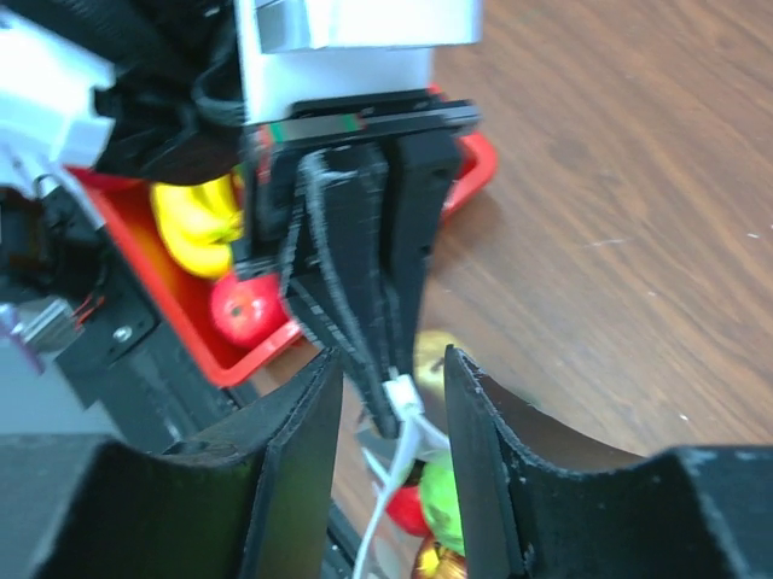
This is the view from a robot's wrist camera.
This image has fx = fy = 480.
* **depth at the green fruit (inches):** 9.0
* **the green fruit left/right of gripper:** right
